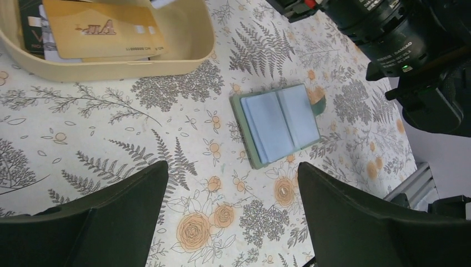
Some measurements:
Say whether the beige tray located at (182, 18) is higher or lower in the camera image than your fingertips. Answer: Higher
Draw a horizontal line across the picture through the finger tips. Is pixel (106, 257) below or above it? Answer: Below
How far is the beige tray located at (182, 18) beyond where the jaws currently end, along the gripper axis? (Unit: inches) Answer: About 8.9 in
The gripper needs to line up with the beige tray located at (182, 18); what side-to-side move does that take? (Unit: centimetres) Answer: Left 6.7 cm
